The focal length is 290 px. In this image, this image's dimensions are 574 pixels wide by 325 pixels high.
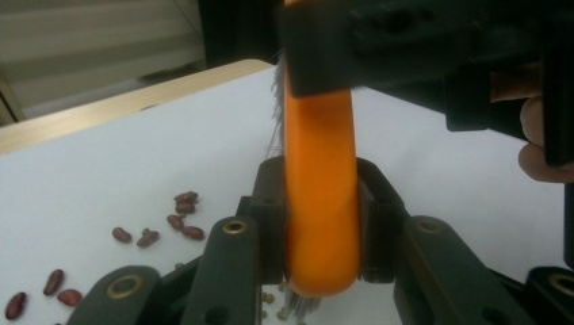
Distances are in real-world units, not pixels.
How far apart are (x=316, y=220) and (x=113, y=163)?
248 mm

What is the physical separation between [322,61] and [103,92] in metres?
1.539

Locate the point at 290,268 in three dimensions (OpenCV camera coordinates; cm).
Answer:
(0.1, 3.1, 8.5)

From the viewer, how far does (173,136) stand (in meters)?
0.308

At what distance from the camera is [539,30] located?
0.247 ft

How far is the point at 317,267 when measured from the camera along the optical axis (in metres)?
0.082

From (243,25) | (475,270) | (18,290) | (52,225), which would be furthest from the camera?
(243,25)

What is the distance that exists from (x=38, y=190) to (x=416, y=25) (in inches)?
11.26

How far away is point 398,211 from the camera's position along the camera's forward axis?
78mm

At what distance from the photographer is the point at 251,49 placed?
4.441 feet

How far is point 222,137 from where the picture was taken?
0.315 meters

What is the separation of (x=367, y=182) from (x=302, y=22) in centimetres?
5.1

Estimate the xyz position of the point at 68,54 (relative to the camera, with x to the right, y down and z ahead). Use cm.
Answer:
(-88.6, -43.6, 117.8)

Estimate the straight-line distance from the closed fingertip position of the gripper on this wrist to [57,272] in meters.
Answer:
0.175

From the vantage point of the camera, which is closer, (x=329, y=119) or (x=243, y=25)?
(x=329, y=119)

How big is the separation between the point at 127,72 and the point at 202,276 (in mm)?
1556

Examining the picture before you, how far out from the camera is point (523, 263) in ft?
0.705

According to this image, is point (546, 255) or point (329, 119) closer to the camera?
point (329, 119)

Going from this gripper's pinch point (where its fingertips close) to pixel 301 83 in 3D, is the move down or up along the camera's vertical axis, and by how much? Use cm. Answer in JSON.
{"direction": "up", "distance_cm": 3.0}

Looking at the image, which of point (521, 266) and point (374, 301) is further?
point (521, 266)

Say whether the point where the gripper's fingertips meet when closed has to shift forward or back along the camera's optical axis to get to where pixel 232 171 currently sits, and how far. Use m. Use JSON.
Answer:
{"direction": "forward", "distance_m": 0.158}

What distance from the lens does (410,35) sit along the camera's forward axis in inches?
3.18

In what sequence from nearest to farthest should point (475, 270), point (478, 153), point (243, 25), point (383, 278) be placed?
point (475, 270), point (383, 278), point (478, 153), point (243, 25)

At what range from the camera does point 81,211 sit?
22.0cm

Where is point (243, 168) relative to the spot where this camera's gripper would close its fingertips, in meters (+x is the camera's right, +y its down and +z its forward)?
(-0.051, -0.002, 0.163)

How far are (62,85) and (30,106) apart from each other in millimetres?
140

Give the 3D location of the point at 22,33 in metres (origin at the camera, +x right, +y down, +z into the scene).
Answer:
(-0.956, -0.467, 1.054)
